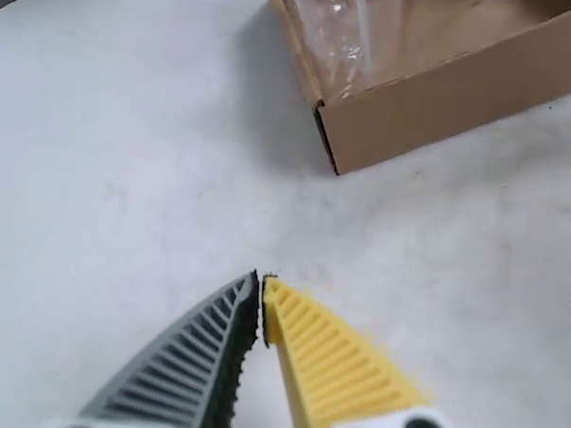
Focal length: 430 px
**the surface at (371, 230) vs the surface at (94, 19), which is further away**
The surface at (94, 19)

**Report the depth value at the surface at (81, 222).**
About 23.6 cm

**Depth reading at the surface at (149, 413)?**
About 7.9 cm

